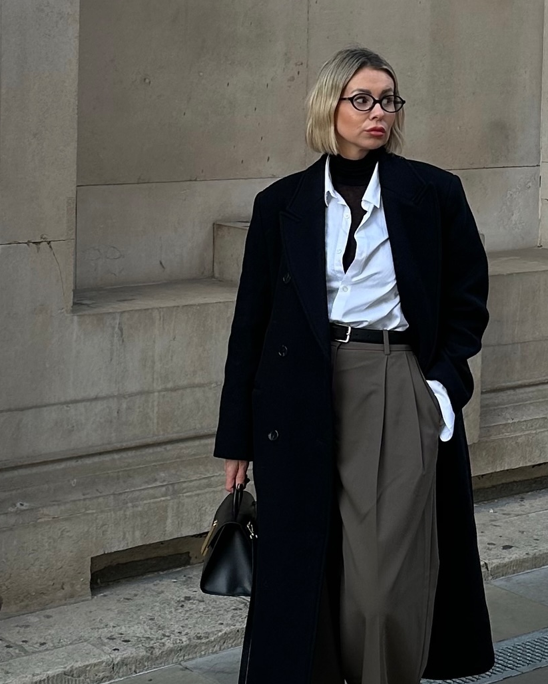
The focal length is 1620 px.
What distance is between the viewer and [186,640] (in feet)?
18.0

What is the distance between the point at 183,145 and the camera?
21.6ft

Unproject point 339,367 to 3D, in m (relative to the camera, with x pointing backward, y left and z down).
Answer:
(-4.20, -0.17, 0.07)

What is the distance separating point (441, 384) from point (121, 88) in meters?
2.59

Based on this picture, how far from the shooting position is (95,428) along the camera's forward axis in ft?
19.5

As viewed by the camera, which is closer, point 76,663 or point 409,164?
point 409,164

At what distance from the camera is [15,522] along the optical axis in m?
5.61

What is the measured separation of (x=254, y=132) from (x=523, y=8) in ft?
5.54

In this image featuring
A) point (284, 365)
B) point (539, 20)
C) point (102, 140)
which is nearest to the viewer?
point (284, 365)

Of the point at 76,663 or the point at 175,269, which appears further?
the point at 175,269

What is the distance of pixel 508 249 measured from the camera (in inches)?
309

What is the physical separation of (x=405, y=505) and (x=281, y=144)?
10.0 feet

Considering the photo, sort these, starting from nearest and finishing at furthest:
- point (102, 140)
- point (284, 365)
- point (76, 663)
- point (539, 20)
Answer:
point (284, 365), point (76, 663), point (102, 140), point (539, 20)

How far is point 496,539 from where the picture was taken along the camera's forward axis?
672 centimetres

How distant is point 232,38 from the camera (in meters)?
6.67

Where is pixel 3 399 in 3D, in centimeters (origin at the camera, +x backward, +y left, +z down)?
(-566, 94, 20)

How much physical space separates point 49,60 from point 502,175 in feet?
9.35

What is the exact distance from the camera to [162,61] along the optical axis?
6.47 metres

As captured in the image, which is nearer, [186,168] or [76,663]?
[76,663]

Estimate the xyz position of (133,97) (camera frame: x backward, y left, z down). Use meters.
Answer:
(-6.40, 0.55, -0.97)

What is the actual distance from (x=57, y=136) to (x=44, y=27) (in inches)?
14.9

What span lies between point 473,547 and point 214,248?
2637 mm

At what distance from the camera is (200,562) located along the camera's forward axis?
6276 millimetres
